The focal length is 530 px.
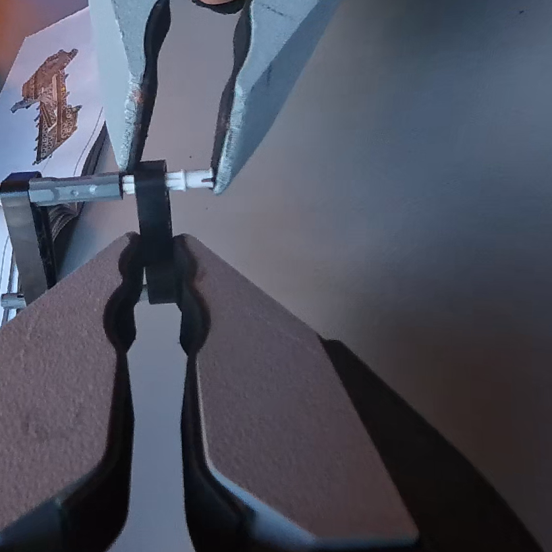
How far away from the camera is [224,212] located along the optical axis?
0.231m

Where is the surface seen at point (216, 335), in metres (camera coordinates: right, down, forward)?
(-0.012, 0.011, 0.096)

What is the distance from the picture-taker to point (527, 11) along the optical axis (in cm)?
22.4

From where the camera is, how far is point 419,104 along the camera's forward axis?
221 mm

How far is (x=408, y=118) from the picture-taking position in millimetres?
220

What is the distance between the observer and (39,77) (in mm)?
359

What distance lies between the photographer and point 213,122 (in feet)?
0.861

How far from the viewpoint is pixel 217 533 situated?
7.2cm

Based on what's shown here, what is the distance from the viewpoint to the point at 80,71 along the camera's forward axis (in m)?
0.337

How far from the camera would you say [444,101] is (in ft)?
0.714
